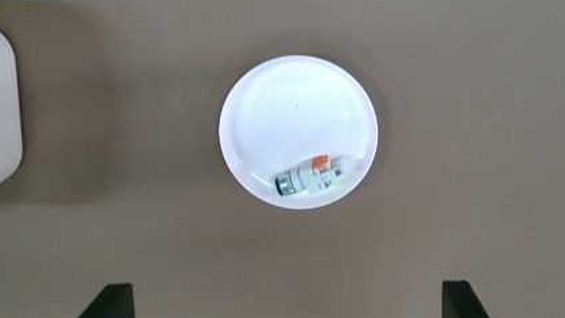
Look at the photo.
Would the white plate make it through a 28 centimeters-wide passage? Reply YES or NO.
Answer: YES.
what depth is the white plate at
Answer: 61.2 centimeters.
